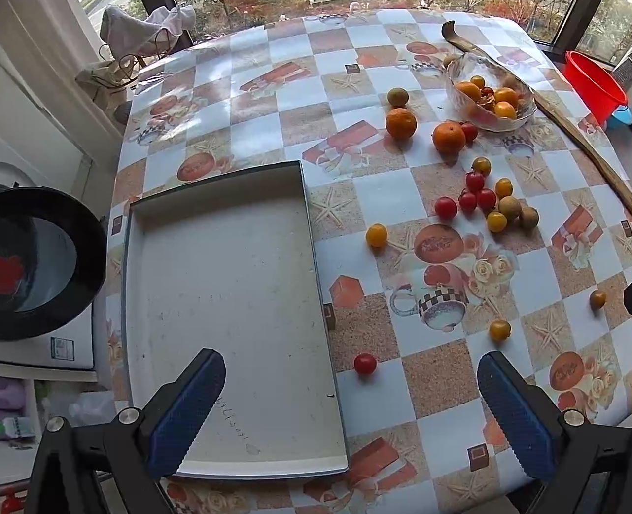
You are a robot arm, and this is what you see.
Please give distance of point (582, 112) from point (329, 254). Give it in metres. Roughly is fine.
0.50 metres.
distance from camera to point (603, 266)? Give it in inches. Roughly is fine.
10 inches.
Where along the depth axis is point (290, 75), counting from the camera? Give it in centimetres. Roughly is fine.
39 centimetres.
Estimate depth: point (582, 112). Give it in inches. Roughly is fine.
13 inches.
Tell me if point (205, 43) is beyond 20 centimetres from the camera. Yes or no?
Yes.
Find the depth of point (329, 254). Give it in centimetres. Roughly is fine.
30 centimetres.
